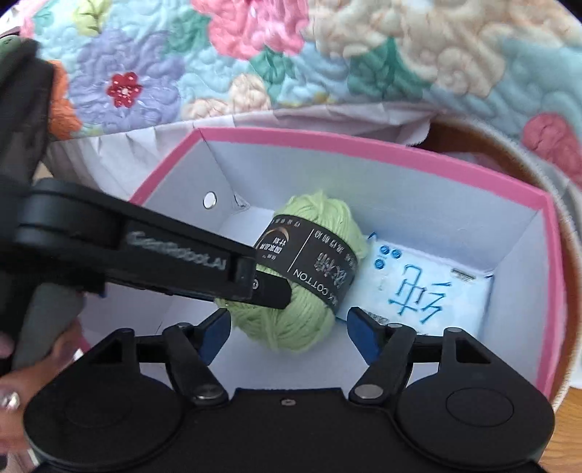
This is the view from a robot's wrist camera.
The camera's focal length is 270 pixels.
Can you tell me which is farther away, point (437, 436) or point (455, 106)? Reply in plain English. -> Point (455, 106).
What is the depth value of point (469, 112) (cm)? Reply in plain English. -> 12.9 cm or so.
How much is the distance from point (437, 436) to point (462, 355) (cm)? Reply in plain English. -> I'd say 4.4 cm.
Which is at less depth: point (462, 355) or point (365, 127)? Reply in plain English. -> Point (462, 355) is in front.
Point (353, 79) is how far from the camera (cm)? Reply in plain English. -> I'd estimate 16.3 cm.
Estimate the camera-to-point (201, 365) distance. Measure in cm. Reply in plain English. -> The camera is 6.7 cm from point (201, 365).
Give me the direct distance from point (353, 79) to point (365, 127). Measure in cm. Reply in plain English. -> The distance is about 5.0 cm.
